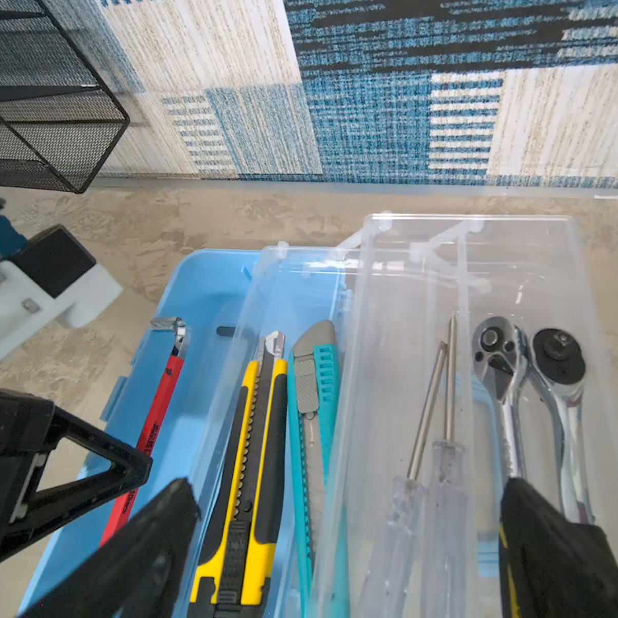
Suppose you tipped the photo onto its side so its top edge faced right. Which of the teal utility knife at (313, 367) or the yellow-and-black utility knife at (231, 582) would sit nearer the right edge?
the teal utility knife
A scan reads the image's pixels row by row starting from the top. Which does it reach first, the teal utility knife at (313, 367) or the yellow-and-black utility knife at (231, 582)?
the teal utility knife
